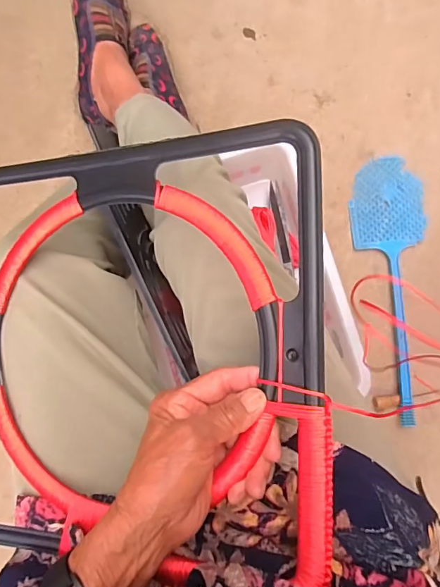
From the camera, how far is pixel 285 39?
764 mm

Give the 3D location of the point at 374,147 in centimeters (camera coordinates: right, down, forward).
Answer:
(25.7, -24.2, 73.3)

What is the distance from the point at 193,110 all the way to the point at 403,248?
16.54 inches

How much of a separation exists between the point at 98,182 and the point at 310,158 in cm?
17.2

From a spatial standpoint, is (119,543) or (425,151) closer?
(119,543)

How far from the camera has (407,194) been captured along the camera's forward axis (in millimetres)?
720

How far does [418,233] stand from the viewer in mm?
714

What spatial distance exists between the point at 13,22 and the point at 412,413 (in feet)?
3.190

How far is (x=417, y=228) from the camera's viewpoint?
28.13 inches

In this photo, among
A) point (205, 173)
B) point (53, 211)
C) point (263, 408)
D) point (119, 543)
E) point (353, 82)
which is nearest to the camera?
point (119, 543)

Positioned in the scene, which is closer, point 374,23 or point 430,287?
point 430,287

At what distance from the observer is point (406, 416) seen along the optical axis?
669 mm

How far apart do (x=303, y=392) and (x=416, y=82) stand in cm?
68.7

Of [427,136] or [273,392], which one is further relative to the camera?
[427,136]

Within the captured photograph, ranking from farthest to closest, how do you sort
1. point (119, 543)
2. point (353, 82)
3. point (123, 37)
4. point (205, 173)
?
point (353, 82) > point (123, 37) > point (205, 173) > point (119, 543)

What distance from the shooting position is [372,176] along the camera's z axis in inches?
28.57

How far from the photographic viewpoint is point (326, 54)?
2.490ft

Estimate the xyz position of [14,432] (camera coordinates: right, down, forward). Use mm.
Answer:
(-178, 120, 362)

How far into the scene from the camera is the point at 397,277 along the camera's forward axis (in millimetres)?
699

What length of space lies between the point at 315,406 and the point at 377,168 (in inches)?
22.25

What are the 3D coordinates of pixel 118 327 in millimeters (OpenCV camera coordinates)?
(-103, 35, 430)

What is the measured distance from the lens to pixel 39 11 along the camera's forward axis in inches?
31.45

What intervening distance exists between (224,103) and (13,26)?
0.421 meters
